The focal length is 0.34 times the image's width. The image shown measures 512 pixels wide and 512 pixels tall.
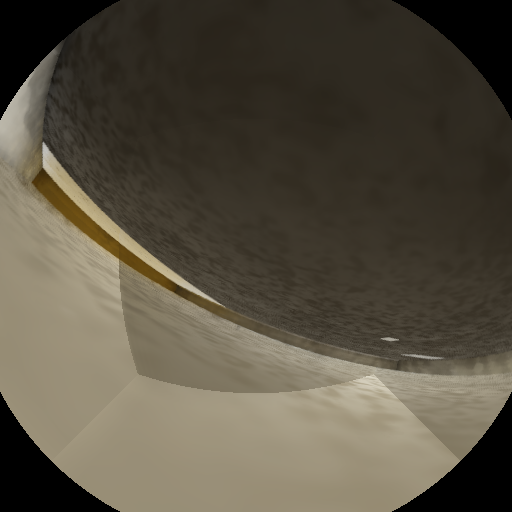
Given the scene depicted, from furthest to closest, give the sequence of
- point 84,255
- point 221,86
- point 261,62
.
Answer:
point 84,255 > point 221,86 > point 261,62

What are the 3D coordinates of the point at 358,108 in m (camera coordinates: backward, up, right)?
(-0.069, 0.094, 0.065)

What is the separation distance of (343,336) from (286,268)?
2.843 feet

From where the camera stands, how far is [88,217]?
1.11 m

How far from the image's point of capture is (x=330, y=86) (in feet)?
0.21

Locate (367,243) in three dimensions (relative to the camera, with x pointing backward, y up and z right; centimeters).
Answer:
(-17.7, 1.5, 13.2)

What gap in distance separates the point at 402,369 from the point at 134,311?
2.86 meters

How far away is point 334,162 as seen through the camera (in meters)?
0.12

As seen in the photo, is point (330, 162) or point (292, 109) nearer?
point (292, 109)

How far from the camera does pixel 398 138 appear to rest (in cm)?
7.0

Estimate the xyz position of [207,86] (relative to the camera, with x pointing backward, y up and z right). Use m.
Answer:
(-0.086, 0.132, -0.038)

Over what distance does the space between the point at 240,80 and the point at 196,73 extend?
1.53 inches

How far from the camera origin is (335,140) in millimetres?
98

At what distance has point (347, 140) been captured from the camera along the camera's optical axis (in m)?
0.09

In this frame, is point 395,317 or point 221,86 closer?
point 221,86

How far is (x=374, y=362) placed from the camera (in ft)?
5.55

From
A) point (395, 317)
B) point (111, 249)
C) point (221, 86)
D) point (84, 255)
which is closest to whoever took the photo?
point (221, 86)

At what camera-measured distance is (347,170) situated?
0.12 m

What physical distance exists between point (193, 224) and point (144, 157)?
6.48 inches

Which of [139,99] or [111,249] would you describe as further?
[111,249]

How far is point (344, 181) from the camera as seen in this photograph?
12.6 cm

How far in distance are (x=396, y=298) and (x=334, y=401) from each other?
28.2 cm

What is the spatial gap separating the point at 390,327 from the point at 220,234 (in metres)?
0.58
